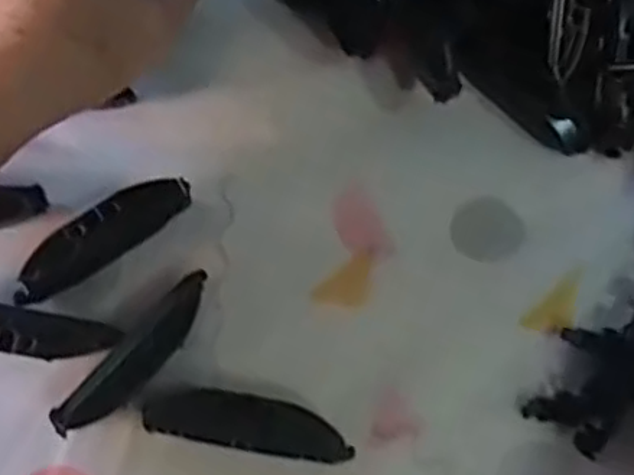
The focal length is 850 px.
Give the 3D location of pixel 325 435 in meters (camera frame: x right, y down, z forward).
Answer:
(0.003, 0.077, 0.334)

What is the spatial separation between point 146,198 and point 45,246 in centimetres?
4.5

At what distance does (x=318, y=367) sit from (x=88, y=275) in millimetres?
104

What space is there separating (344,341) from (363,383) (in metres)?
0.02

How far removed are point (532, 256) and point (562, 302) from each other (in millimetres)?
23

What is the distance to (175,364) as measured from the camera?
35.1 centimetres

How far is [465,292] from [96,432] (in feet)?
0.53

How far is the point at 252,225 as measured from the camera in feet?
1.19

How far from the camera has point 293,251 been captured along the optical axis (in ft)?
1.19

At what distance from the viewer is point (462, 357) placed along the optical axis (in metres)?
0.35

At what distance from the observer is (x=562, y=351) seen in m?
0.35

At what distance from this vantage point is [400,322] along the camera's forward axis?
1.175 feet

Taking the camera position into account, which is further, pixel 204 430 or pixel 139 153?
pixel 139 153

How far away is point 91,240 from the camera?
1.152 feet

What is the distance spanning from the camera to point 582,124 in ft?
1.21

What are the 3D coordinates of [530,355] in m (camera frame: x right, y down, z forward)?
(0.089, 0.049, 0.356)

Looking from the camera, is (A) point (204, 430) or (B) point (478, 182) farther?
(B) point (478, 182)

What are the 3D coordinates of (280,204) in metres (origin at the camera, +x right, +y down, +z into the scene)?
(-0.016, -0.015, 0.368)

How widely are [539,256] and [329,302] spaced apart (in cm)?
9.2

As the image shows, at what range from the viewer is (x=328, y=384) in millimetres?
349
